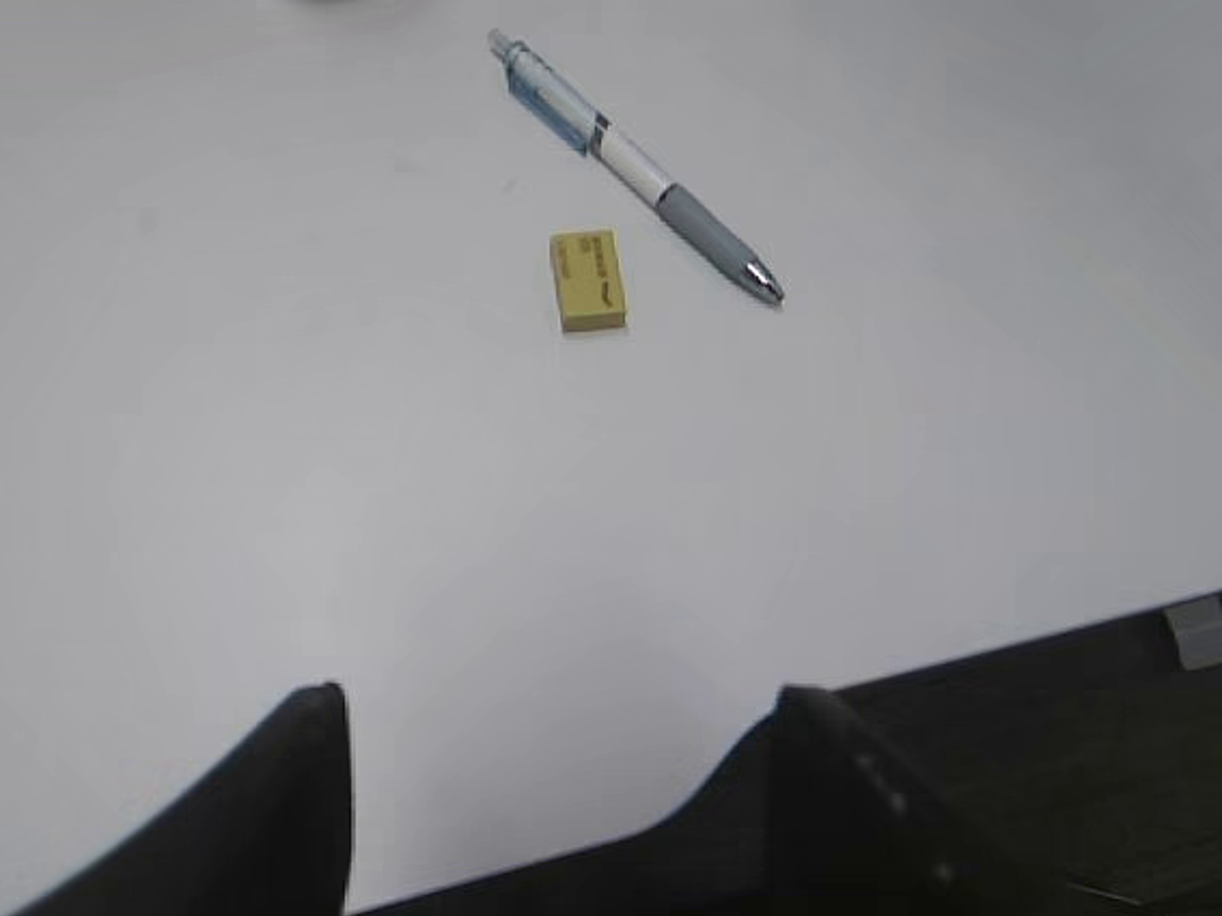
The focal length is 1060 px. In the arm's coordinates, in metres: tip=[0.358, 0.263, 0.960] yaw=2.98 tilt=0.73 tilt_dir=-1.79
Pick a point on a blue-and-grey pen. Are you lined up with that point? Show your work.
Blue-and-grey pen: at (535, 80)
Spot straight below the gripper: (505, 830)
Error right in the image ≈ 0.007 m
Error up in the image ≈ 0.257 m
Image right, in the arm's axes = (cos(yaw), sin(yaw)) = (cos(2.98), sin(2.98)) = (-0.987, 0.161)
Image up, in the arm's axes = (-sin(yaw), cos(yaw)) = (-0.161, -0.987)
Move = error right × image right + error up × image up = 0.007 × (-0.987, 0.161) + 0.257 × (-0.161, -0.987) = (-0.048, -0.253) m
Goal = tip + move = (0.358, 0.263) + (-0.048, -0.253) = (0.310, 0.010) m
Length of the move = √((-0.048)² + (-0.253)²) = 0.258 m
Lined up (within 0.02 m)? 0.258 ≥ 0.02, so no
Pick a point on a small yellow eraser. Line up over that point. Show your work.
Small yellow eraser: at (587, 270)
Spot straight below the gripper: (505, 830)
Error right in the image ≈ 0.025 m
Error up in the image ≈ 0.177 m
Image right, in the arm's axes = (cos(yaw), sin(yaw)) = (cos(2.98), sin(2.98)) = (-0.987, 0.161)
Image up, in the arm's axes = (-sin(yaw), cos(yaw)) = (-0.161, -0.987)
Move = error right × image right + error up × image up = 0.025 × (-0.987, 0.161) + 0.177 × (-0.161, -0.987) = (-0.053, -0.171) m
Goal = tip + move = (0.358, 0.263) + (-0.053, -0.171) = (0.305, 0.092) m
Length of the move = √((-0.053)² + (-0.171)²) = 0.179 m
Lined up before moving (within 0.02 m)? 0.179 ≥ 0.02, so no
